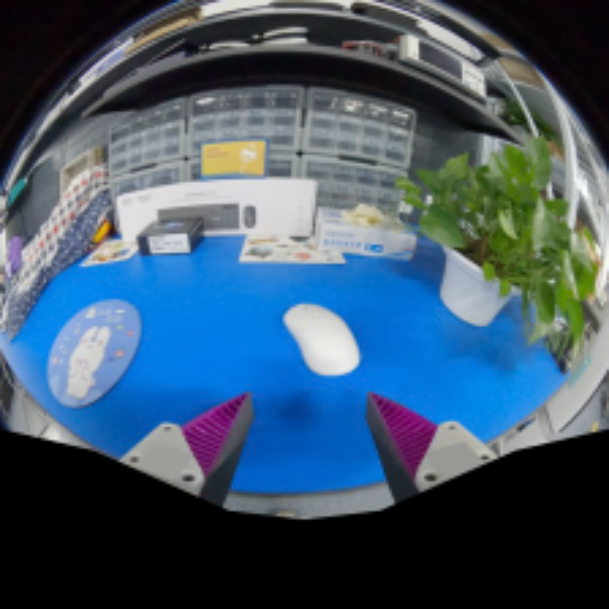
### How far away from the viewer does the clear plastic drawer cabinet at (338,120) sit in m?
0.429

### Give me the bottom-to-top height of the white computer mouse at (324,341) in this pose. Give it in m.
0.031

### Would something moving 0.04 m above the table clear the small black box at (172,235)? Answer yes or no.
no

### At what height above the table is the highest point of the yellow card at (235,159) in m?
0.217

